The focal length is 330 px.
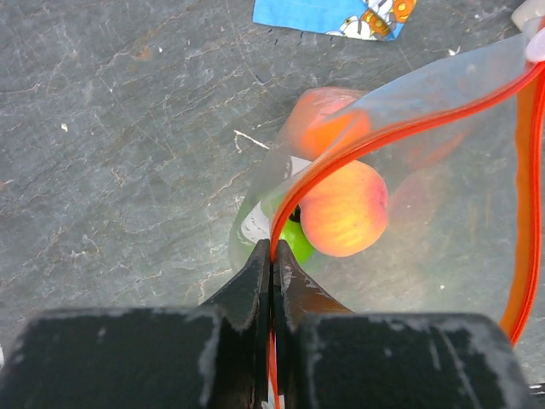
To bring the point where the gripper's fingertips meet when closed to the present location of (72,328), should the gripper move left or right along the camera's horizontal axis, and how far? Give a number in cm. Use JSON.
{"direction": "left", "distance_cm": 1.8}

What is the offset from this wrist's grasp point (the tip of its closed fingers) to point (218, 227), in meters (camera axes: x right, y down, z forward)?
(-0.065, 0.007, 0.227)

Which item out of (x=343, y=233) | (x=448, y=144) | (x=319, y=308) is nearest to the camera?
(x=319, y=308)

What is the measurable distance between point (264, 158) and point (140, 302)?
22.5 cm

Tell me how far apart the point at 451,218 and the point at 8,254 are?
1.705 ft

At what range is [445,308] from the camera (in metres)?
0.363

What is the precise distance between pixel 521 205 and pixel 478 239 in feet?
0.183

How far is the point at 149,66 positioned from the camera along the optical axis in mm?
367

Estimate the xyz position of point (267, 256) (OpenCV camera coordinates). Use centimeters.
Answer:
(-0.4, 1.9, 12.2)

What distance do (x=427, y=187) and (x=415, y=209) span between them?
1.06 inches

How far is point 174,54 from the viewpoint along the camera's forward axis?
36.3 centimetres

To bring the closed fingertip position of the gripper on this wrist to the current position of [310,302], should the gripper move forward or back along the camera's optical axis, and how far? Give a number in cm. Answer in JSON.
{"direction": "back", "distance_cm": 6.8}

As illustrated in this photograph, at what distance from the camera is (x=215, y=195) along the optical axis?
14.69 inches

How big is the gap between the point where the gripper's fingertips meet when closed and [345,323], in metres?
0.117

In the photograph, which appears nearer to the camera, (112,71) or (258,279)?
(258,279)

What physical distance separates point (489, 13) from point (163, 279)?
0.452 metres

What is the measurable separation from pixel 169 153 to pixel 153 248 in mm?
111

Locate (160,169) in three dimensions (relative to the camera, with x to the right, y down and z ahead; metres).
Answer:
(-0.133, -0.039, 0.376)

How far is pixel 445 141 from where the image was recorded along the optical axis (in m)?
0.348

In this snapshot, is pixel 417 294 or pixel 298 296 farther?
pixel 417 294

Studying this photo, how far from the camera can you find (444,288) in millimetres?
362

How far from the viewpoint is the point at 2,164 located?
0.392 metres

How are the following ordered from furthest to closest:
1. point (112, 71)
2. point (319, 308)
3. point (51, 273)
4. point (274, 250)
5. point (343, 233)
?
point (51, 273), point (112, 71), point (343, 233), point (274, 250), point (319, 308)

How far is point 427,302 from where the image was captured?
36.5cm

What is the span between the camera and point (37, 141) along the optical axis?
0.385m

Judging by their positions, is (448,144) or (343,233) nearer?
(343,233)

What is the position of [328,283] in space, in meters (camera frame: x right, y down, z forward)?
(0.056, 0.089, 0.372)
